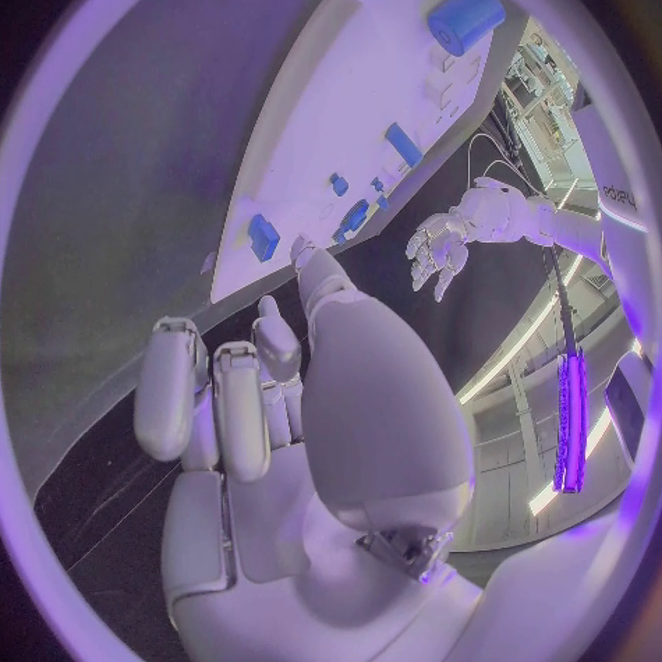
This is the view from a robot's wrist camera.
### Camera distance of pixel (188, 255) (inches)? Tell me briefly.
It's roughly 4.3 inches from the lens.

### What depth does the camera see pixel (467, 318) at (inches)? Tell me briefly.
42.2 inches or so.

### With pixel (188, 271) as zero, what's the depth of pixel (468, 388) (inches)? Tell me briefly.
Pixel (468, 388) is farther by 77.2 inches.

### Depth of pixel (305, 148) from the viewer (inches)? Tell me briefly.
The camera is 3.9 inches from pixel (305, 148).

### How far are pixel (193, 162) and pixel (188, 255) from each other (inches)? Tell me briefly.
2.5 inches

